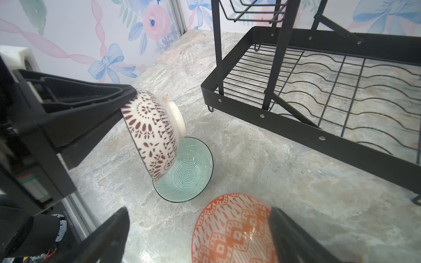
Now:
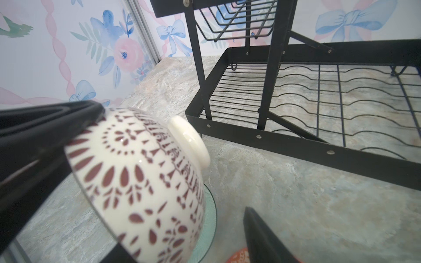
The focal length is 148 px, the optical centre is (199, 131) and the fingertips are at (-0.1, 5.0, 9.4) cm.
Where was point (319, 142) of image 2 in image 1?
[313, 127]
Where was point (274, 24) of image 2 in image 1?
[285, 12]
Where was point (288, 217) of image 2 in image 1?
[272, 186]
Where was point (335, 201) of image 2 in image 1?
[317, 181]
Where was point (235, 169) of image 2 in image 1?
[236, 142]
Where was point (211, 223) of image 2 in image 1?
[207, 178]
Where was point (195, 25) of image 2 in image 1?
[218, 3]
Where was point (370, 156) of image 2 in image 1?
[358, 147]
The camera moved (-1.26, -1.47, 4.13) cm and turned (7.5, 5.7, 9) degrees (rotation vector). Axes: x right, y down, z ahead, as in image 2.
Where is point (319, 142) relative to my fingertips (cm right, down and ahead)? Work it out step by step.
In image 1: (313, 127)
Lens distortion: small
Corrected for the turn = (313, 127) rotated by (-7.5, -5.7, -9) degrees = (291, 130)
Disparity in x = 291 - 319 = -28 px
Pixels from centre = 291 - 199 = 92 px
Depth = (focal length * move right - pixels from centre * move ahead) / disparity = (148 * (-1.26) - 92 * 4.13) / (-28) = (-186.48 - 379.96) / (-28) = -566.44 / (-28) = 20.2 cm
Right of the camera ≈ 16.5 cm
Down from the camera ≈ 1.4 cm
From the fingertips = (right, down, depth) - fingertips = (16.5, 1.4, 20.2) - (-0.1, 5.0, 9.4) = (16.6, -3.6, 10.8) cm
Between the fingers? no
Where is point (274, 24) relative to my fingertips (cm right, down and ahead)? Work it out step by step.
In image 1: (285, 12)
Lens distortion: small, but non-square pixels can throw off triangulation
Depth by eye ≈ 13.7 cm
Right of the camera ≈ 7.0 cm
Down from the camera ≈ -9.4 cm
From the fingertips = (right, down, depth) - fingertips = (7.0, -9.4, 13.7) - (-0.1, 5.0, 9.4) = (7.1, -14.4, 4.3) cm
Between the fingers? no
